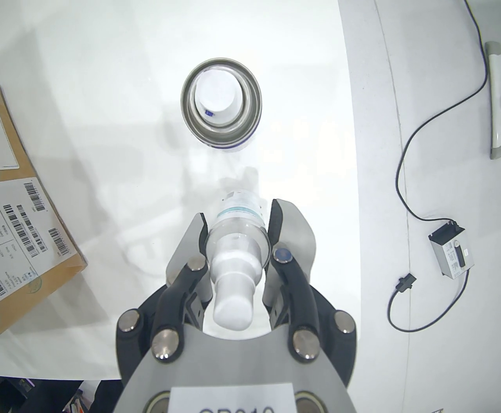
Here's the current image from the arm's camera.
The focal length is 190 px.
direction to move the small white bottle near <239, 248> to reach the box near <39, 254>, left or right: left
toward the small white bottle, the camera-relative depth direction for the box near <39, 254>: closer
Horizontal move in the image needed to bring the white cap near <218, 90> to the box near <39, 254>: left.
